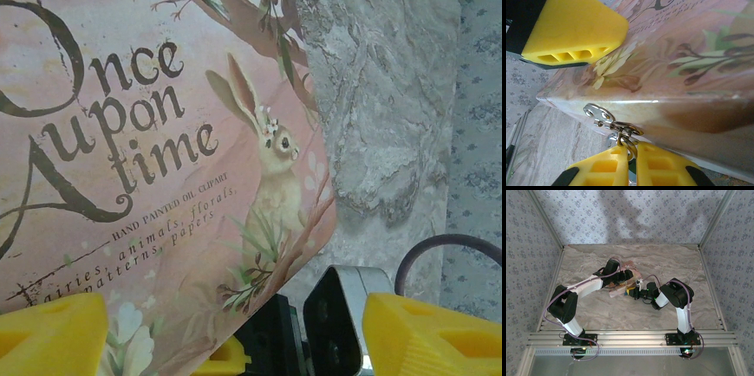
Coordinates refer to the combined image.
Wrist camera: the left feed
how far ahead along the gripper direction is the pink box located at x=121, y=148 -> 2.2 cm
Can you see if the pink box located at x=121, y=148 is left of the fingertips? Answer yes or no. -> Yes
